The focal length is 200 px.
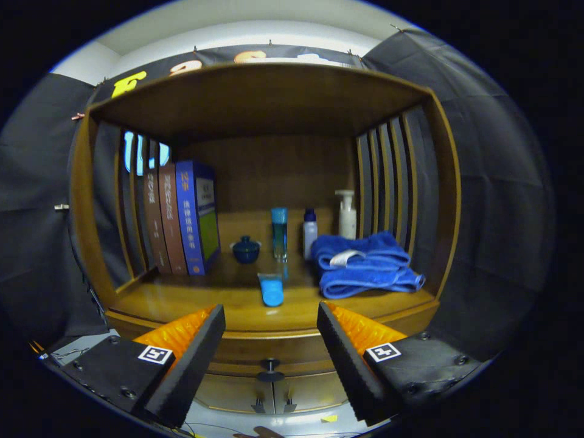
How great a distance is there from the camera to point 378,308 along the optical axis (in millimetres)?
243

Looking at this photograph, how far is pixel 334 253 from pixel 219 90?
34.3cm

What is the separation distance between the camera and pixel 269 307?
26.6 centimetres

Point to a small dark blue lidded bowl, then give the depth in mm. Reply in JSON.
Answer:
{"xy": [246, 250], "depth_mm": 430}

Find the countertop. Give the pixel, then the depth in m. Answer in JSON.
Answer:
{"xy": [168, 301], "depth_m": 0.252}

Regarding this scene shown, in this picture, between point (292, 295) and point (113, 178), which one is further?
point (113, 178)

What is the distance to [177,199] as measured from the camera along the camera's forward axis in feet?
1.135

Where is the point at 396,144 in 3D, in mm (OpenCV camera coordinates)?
(223, -178, 347)

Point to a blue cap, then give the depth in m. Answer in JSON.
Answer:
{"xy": [309, 216], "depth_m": 0.459}

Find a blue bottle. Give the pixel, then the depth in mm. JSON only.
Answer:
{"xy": [278, 233], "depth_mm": 461}

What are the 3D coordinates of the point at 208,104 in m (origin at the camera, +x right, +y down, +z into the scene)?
(-0.132, -0.225, 0.262)

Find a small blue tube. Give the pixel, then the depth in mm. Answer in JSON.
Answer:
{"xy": [271, 289], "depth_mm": 292}

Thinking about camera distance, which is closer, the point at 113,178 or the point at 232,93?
the point at 232,93

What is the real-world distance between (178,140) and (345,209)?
1.579 feet

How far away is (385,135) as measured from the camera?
1.282 ft

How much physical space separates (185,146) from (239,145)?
0.165 metres

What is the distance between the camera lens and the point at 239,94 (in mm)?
243

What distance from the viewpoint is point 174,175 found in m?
0.337

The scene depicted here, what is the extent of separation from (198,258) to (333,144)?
0.495m

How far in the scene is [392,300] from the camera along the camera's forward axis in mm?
259

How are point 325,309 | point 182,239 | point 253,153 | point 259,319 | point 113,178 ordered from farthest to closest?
point 113,178 > point 253,153 > point 182,239 > point 259,319 > point 325,309

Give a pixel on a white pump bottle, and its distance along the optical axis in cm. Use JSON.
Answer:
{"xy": [345, 213], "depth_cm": 48.1}

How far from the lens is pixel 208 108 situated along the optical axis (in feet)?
0.913
